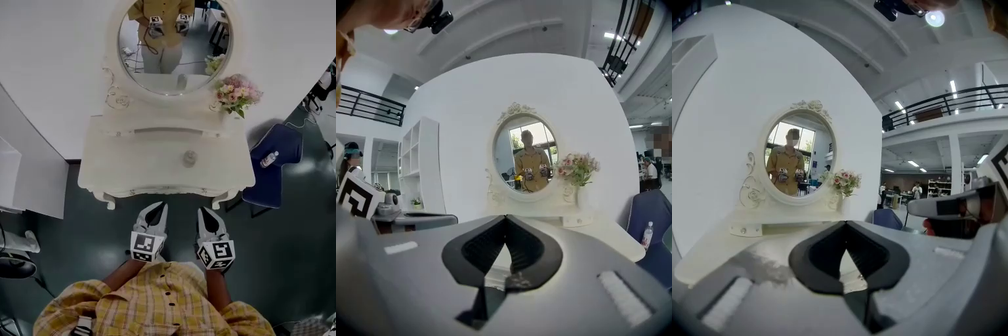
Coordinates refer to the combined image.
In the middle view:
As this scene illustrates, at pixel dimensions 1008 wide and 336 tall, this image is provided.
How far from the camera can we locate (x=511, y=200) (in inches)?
27.10

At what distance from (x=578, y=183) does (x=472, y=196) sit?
0.797 m

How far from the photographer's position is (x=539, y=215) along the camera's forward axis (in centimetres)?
50.6

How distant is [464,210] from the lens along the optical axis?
2.905 feet

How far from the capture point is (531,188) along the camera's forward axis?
0.650 m

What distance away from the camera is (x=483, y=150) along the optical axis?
2.567 feet

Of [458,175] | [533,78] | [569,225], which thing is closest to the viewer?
[569,225]

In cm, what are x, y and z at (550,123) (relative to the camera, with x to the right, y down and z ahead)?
(29.9, -28.7, 57.3)

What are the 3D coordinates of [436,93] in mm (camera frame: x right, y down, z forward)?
(-1090, -1198, 1184)

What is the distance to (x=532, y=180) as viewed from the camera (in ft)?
2.130

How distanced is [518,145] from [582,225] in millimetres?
633

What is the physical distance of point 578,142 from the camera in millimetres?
526

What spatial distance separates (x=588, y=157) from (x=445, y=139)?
1286mm

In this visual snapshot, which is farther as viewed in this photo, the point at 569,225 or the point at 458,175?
the point at 458,175

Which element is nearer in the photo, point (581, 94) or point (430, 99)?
point (581, 94)

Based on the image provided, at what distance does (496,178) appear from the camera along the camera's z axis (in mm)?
726

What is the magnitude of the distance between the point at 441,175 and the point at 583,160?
1.287 m
